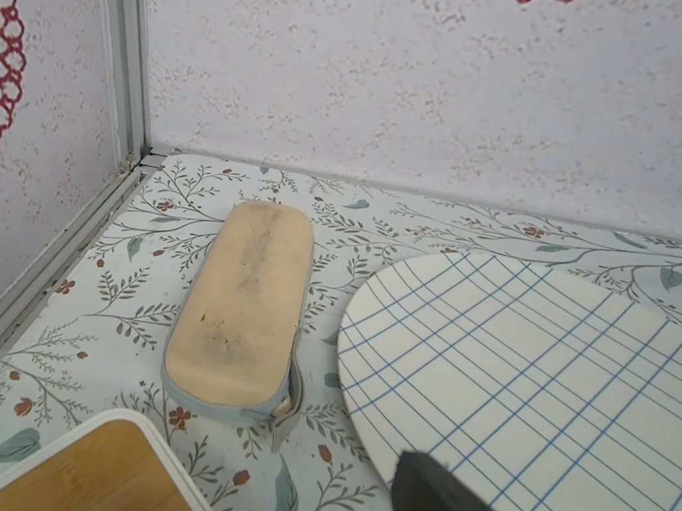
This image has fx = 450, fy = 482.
Tell me how far into the scene pixel (343, 222) sits, measured from the camera. Measure in centimetres. Answer: 44.7
Tell me how far it is between pixel (343, 222) and pixel (185, 219). Measure in centimetres. Answer: 15.0
Less than 75 cm between the lens and pixel (185, 219)? Reply YES or NO. Answer: YES
Please tell me whether pixel (545, 496) or pixel (12, 447) is farther from the camera. Answer: pixel (545, 496)
Pixel (634, 5) is how far from the camera, in centimetres? Answer: 45.5
Quick one: depth of pixel (62, 449), in centimetres? Answer: 17.0
What's the distance to pixel (681, 195) from the camera position, in centimetres? Answer: 55.0
